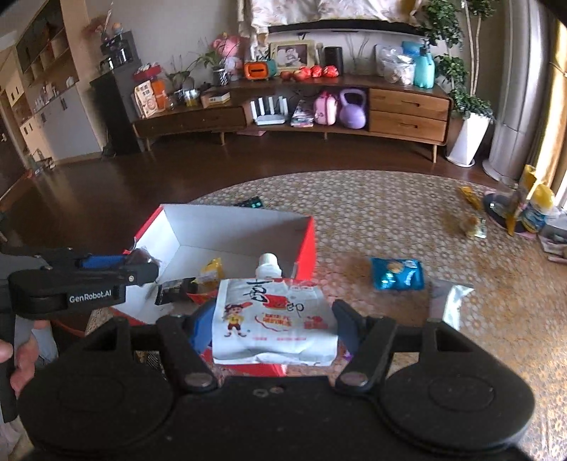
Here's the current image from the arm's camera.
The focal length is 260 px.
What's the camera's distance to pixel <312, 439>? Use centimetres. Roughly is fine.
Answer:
The camera is 4 cm from pixel <312, 439>.
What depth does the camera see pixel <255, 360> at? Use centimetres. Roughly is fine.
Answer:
About 12 cm.
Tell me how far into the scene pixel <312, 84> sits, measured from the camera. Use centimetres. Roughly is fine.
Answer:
Maybe 140 cm.
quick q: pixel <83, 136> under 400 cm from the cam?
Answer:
Yes
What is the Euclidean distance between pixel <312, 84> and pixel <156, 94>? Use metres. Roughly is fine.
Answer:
About 1.41 m, straight-line.
